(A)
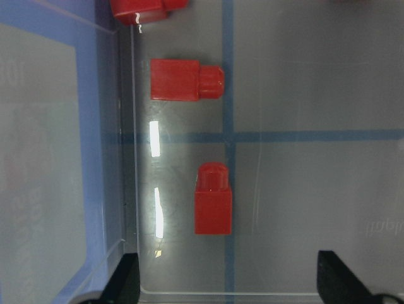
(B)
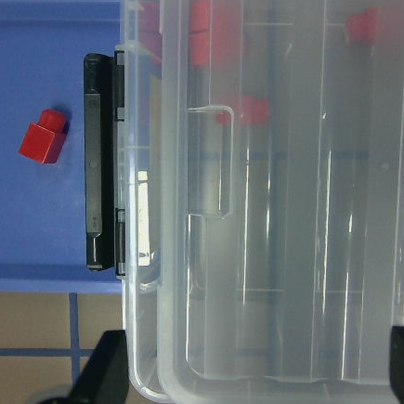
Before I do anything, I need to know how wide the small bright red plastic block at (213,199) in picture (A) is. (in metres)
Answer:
Best guess: 0.031 meters.
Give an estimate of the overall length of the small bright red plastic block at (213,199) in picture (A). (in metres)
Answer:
My estimate is 0.062 meters.
